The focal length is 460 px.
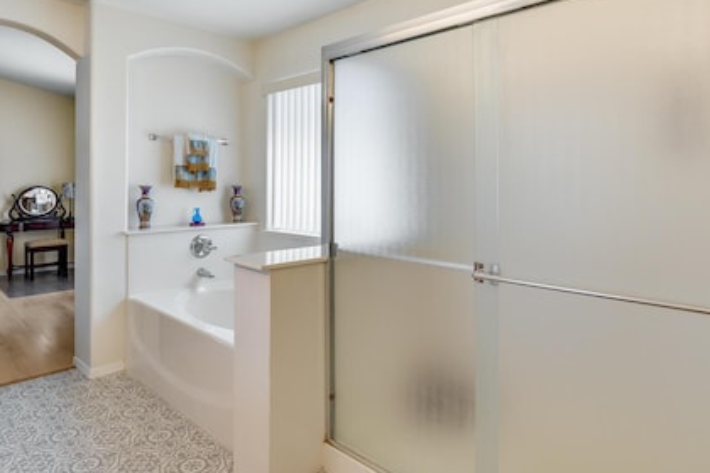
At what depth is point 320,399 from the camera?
214cm

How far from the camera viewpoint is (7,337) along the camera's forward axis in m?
3.86

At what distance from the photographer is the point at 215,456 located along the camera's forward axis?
7.57 ft

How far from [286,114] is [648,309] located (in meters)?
3.01

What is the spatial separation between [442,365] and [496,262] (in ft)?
1.45

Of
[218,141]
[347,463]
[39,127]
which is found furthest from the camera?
[39,127]

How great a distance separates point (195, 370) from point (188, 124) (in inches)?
83.4

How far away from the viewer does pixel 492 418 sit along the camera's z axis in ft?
5.23

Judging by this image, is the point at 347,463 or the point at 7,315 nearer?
the point at 347,463

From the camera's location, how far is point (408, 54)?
1720mm

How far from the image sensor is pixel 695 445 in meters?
1.23

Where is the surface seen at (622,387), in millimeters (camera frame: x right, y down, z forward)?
(717, 398, 1320)

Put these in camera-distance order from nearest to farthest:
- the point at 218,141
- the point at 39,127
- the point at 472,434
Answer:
the point at 472,434
the point at 218,141
the point at 39,127

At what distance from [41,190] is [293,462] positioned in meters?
6.46

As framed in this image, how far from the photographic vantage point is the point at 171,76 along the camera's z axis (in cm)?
358

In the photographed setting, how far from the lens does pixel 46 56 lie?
475 centimetres

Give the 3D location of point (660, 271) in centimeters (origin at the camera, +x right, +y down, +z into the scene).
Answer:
(78, 8, 123)

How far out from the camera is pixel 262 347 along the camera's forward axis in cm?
195

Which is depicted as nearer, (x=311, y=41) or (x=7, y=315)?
(x=311, y=41)

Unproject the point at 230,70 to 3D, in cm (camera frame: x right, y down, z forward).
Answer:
(-109, -146, 385)

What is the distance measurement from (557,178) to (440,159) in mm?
407

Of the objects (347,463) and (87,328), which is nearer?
(347,463)

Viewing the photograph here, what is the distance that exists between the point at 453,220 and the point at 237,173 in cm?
289
